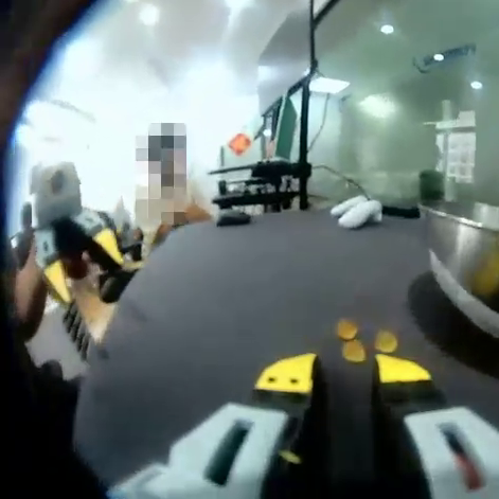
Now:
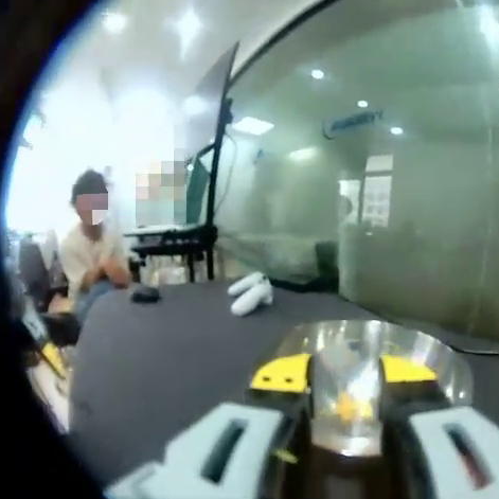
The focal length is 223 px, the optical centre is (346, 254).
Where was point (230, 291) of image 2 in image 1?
[333, 212]
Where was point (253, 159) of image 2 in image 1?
[339, 105]
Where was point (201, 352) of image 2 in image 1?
[309, 254]
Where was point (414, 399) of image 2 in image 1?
on the gripper
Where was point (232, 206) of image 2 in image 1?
[321, 150]
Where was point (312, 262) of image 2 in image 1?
[414, 193]
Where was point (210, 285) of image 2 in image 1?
[307, 212]
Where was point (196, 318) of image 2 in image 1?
[298, 231]
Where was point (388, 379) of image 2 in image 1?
on the gripper
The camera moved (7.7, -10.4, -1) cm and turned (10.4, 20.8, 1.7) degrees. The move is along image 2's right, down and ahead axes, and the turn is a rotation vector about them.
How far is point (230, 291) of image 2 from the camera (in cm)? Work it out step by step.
In image 1: (333, 212)
Lens distortion: too large to triangulate
Depth ≈ 53.8 cm
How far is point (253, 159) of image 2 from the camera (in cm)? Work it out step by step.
In image 1: (339, 105)
Lens distortion: too large to triangulate
Depth ≈ 103.3 cm
